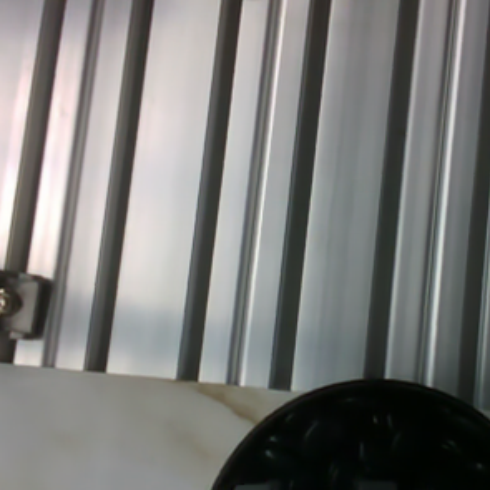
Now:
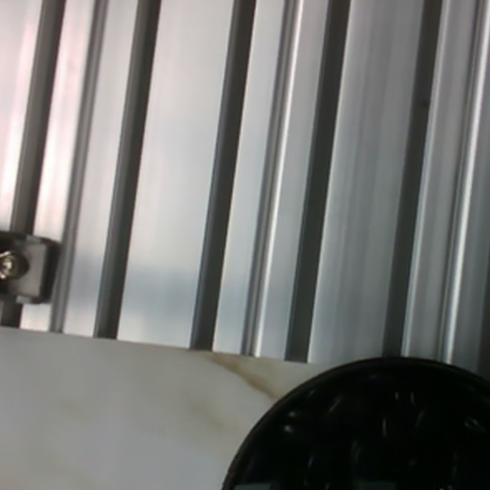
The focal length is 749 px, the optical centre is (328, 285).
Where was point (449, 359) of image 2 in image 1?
[430, 384]
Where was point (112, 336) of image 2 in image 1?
[101, 370]
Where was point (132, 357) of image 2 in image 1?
[120, 389]
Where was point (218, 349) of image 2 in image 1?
[204, 380]
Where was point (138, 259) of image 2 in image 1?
[127, 295]
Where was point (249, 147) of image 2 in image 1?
[232, 183]
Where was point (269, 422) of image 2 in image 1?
[248, 446]
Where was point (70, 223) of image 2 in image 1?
[62, 261]
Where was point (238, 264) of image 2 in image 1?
[222, 296]
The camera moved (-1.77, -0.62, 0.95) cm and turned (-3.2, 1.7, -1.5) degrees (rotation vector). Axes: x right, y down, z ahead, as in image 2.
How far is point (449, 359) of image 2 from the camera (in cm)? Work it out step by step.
In image 1: (430, 384)
Lens distortion: small
Without the rotation = (430, 384) rotated by (3.2, -1.7, 1.5) degrees = (405, 344)
Parallax in x = 405 - 449 = -44 px
Pixels from centre = 405 - 328 = 77 px
Depth = (focal length * move right - pixels from centre * move ahead) / parallax = (749 * (-1.77) - 77 * 0.95) / (-44) = (-1325.73 - 73.15) / (-44) = -1398.88 / (-44) = 31.8 cm
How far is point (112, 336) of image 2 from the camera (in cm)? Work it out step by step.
In image 1: (101, 370)
Lens distortion: small
Without the rotation = (101, 370) rotated by (3.2, -1.7, 1.5) degrees = (76, 322)
Parallax in x = 76 - 112 = -36 px
Pixels from centre = 76 - 328 = -252 px
Depth = (focal length * move right - pixels from centre * move ahead) / parallax = (749 * (-1.77) - (-252) * 0.95) / (-36) = (-1325.73 - (-239.4)) / (-36) = -1086.33 / (-36) = 30.2 cm
